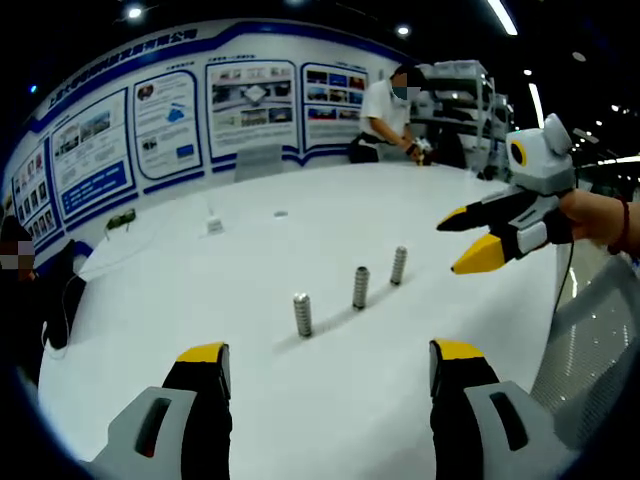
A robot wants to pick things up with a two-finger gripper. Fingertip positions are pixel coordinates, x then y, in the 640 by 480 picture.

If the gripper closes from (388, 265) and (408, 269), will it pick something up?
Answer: Yes

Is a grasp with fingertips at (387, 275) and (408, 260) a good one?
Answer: Yes

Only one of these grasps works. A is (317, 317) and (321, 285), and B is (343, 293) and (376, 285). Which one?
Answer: B

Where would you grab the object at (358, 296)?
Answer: [[335, 292], [385, 287]]

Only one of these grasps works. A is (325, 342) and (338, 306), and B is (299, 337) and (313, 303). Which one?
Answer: B

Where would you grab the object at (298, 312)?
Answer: [[288, 318], [320, 318]]

